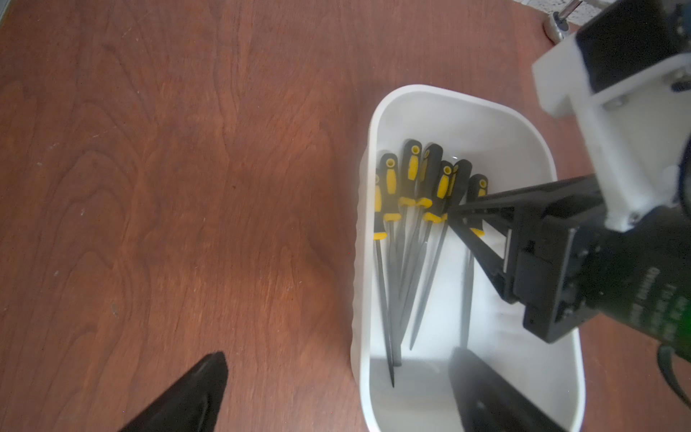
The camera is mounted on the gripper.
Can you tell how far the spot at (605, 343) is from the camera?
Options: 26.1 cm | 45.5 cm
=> 26.1 cm
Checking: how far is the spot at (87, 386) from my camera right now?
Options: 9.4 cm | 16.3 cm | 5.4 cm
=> 16.3 cm
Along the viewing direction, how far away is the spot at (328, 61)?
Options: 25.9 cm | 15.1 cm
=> 25.9 cm
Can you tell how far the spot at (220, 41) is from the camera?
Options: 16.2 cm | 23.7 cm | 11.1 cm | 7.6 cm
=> 23.7 cm
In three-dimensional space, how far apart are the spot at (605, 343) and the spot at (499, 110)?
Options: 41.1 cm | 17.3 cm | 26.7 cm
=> 26.7 cm
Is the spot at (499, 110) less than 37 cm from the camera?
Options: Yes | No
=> Yes
